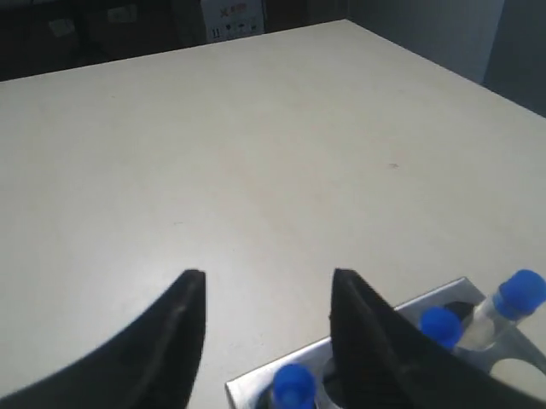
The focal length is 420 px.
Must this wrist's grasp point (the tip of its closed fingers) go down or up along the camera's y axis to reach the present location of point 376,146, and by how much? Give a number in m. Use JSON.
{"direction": "up", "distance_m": 0.072}

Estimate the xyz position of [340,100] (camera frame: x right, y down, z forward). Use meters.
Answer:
(0.084, -0.106, 0.515)

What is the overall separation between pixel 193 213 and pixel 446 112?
0.313 meters

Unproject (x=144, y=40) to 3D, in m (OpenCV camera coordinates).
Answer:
(-0.483, -0.555, 1.608)

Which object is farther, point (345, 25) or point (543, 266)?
point (345, 25)

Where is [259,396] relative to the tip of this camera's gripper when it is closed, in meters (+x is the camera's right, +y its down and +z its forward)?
(-0.004, 0.041, 0.026)

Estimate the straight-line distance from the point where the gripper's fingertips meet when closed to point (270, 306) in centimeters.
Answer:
16.6

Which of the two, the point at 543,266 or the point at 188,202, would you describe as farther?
the point at 188,202

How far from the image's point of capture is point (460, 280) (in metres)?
0.182

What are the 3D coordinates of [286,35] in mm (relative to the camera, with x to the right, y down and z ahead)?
(24, -254, 708)

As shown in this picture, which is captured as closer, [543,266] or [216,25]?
[543,266]

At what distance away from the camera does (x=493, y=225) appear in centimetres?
33.5

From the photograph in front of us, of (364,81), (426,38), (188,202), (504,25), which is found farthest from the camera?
(426,38)

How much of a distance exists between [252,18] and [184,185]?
1.196 meters

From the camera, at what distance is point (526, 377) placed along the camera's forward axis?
0.152 m

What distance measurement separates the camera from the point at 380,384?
7.8 cm

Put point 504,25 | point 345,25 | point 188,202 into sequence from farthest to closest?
1. point 504,25
2. point 345,25
3. point 188,202

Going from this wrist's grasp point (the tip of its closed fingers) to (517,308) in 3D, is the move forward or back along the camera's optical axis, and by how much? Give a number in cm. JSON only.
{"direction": "forward", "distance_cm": 2.2}

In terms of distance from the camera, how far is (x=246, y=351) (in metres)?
0.255

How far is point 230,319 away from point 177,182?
0.527 feet

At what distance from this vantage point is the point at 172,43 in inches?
65.38

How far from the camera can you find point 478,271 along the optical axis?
0.298 meters

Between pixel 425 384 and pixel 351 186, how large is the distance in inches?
12.54

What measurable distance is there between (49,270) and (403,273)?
0.256 meters

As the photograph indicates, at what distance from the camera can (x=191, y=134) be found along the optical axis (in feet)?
1.512

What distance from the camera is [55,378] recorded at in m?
0.066

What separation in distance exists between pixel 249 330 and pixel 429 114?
1.096 feet
